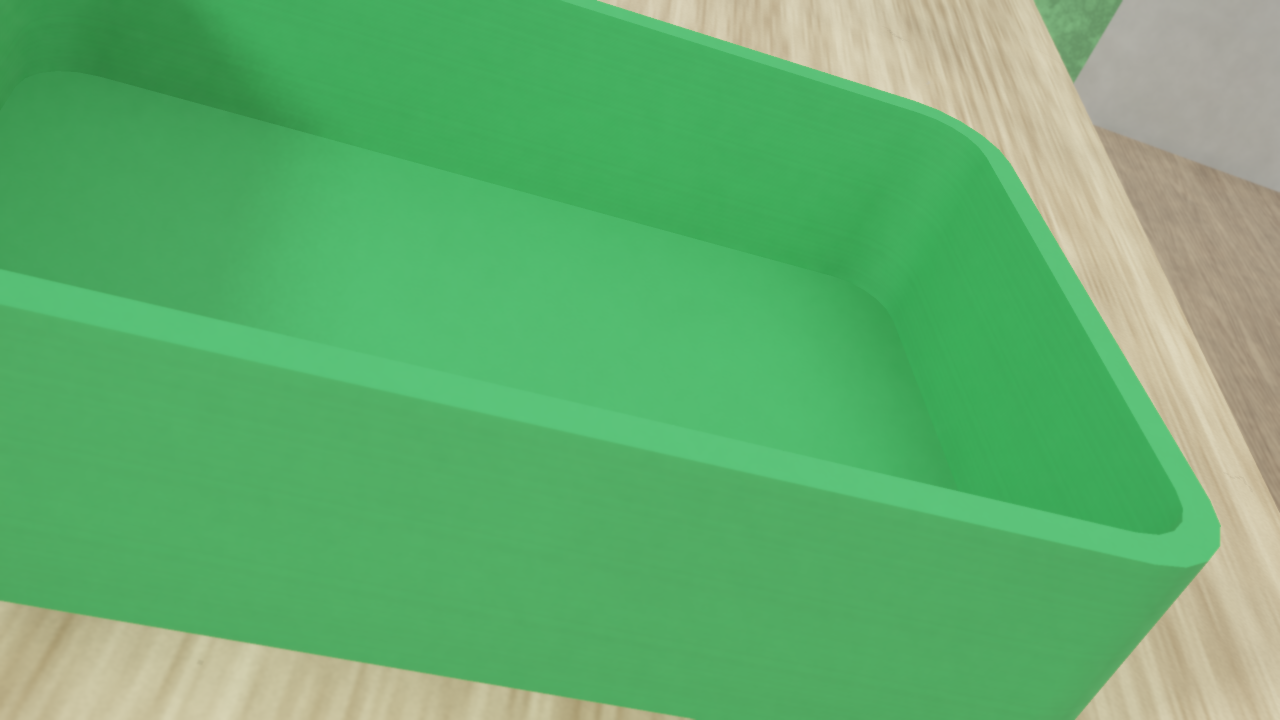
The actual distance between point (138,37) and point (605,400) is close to 11.1 cm.
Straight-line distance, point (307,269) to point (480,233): 3.9 cm.
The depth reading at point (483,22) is 25.4 cm.
